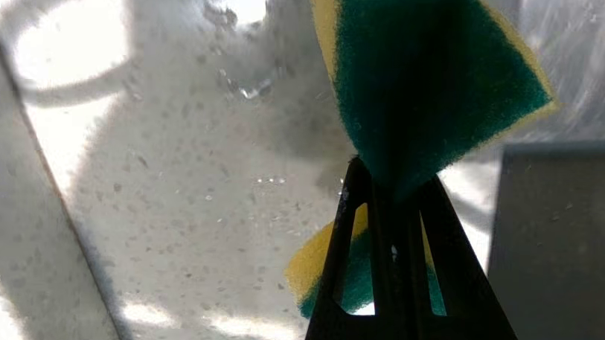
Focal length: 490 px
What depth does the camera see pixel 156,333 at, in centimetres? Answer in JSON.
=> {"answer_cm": 21.4}
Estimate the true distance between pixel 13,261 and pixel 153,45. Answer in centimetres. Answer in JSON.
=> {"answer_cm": 8.0}
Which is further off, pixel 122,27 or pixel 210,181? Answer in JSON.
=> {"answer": "pixel 210,181"}
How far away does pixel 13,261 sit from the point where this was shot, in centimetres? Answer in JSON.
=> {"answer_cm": 15.7}
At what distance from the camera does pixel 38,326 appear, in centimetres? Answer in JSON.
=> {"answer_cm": 16.7}
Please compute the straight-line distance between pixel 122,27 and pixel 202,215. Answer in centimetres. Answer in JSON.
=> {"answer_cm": 6.9}
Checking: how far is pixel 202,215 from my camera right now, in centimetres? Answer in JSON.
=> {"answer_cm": 18.1}
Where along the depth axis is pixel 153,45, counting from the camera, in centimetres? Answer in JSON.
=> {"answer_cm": 15.2}
